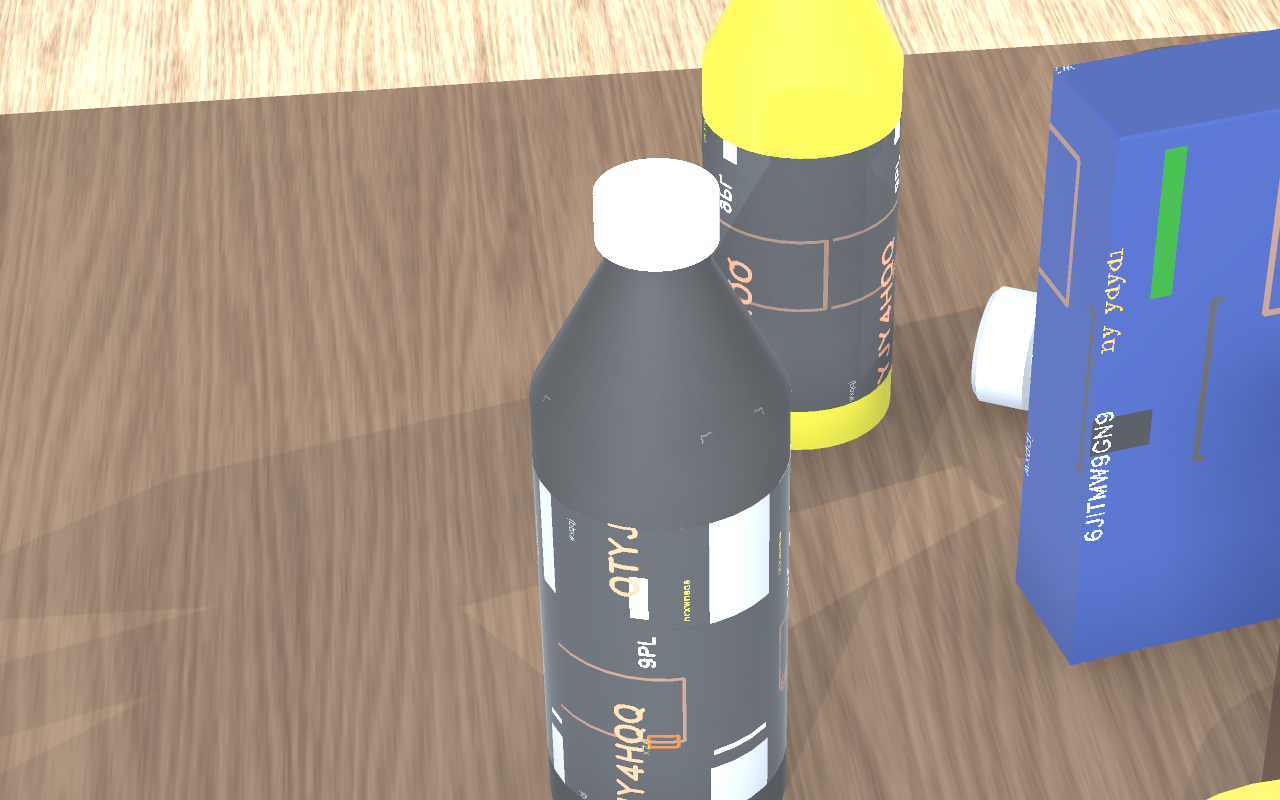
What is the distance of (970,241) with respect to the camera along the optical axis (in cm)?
98.9

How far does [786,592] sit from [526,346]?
0.242 meters

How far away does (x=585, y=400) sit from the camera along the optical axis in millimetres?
671

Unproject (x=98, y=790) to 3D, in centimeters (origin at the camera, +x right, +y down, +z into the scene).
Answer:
(-14.9, 10.8, 77.1)

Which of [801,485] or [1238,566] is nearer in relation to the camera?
[1238,566]

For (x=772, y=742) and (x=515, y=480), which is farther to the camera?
(x=515, y=480)

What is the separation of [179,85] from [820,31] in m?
1.923

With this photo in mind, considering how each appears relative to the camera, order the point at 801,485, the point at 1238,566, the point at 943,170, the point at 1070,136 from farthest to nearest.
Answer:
the point at 943,170 > the point at 801,485 > the point at 1238,566 > the point at 1070,136

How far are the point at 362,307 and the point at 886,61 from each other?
0.227 m

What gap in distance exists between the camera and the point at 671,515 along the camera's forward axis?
0.676 m

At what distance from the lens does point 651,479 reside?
66.9 centimetres

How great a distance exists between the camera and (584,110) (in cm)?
107.0

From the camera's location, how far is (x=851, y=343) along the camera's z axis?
872 millimetres

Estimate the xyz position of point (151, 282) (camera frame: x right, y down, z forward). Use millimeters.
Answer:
(-171, -41, 979)

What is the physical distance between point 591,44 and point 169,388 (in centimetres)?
182.2

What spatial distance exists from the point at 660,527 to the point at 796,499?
0.198 meters

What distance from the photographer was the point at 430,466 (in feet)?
2.914

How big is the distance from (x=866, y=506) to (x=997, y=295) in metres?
0.084

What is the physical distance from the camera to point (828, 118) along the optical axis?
32.33 inches

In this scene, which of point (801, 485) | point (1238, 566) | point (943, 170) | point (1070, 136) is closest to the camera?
point (1070, 136)

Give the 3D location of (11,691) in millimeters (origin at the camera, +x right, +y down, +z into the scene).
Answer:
(-181, 84, 805)

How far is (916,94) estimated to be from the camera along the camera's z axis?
1075 millimetres
